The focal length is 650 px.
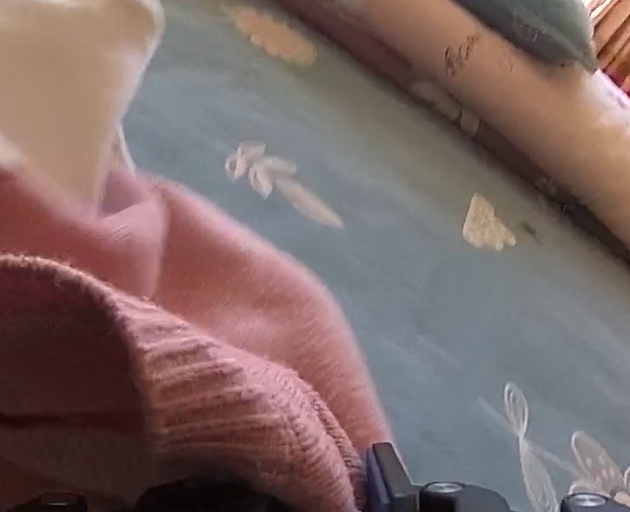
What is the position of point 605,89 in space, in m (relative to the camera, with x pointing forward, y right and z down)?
(1.021, 0.500, -0.296)

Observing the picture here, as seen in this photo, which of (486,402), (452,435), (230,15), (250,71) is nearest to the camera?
(452,435)

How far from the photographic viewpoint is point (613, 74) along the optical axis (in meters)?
2.17

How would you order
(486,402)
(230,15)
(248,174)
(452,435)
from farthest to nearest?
(230,15) > (248,174) > (486,402) > (452,435)

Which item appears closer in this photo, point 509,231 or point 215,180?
point 215,180

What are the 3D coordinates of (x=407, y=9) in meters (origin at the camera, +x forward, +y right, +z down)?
(0.911, 0.136, -0.369)

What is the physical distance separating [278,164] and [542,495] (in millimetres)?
349

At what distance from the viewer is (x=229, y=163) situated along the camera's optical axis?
52.7 cm

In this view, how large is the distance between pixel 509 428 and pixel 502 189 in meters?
0.48

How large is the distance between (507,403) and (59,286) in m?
0.44

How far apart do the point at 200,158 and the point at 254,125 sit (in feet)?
0.37

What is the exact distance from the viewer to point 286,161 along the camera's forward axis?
0.58 metres

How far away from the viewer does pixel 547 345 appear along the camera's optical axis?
578 millimetres

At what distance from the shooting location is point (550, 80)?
36.56 inches

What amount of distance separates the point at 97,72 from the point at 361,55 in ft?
2.66

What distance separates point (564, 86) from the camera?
3.064 ft

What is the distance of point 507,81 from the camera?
2.973ft

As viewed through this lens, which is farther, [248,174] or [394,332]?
[248,174]

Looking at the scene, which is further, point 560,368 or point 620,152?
point 620,152

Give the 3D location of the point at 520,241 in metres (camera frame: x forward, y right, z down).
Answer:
(0.746, 0.244, -0.020)

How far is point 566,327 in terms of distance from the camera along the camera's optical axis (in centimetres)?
63.5

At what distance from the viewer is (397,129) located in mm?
810

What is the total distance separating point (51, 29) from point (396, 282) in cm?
36.8
